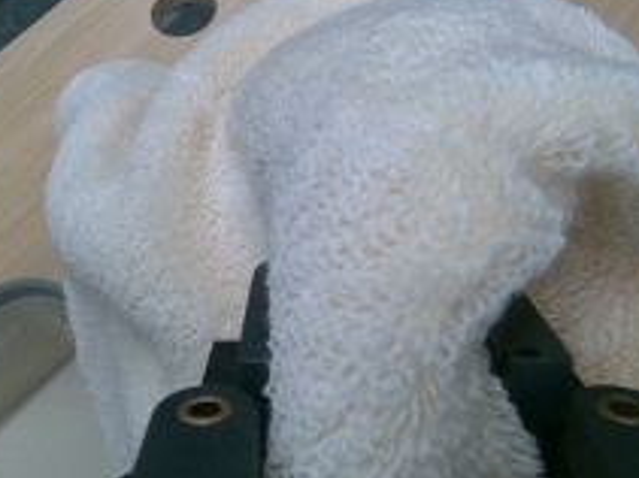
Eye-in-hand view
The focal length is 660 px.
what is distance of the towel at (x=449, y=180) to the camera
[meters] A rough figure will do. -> 0.08 meters or so.
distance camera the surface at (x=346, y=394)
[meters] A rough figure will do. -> The camera is 0.07 meters from the surface at (x=346, y=394).
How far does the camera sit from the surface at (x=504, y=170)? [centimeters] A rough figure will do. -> About 8 centimeters from the camera.
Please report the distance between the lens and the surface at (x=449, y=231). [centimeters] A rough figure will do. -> About 8 centimeters from the camera.
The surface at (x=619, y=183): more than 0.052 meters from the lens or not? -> Yes.
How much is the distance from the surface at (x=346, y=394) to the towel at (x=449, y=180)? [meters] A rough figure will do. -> About 0.03 meters, straight-line.
